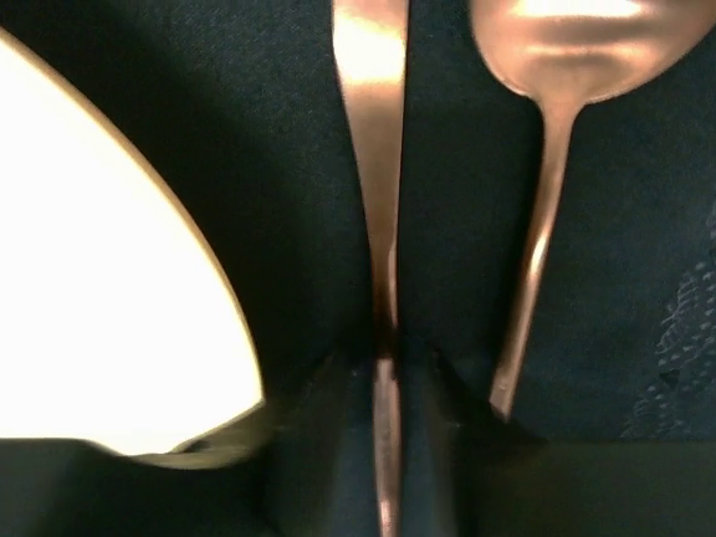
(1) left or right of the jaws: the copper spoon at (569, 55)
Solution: Easy: right.
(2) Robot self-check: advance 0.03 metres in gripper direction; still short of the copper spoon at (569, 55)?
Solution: No
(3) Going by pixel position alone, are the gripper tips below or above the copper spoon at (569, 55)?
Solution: In the 2D image, the gripper tips are below the copper spoon at (569, 55).
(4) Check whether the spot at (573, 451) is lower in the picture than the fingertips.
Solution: Yes.
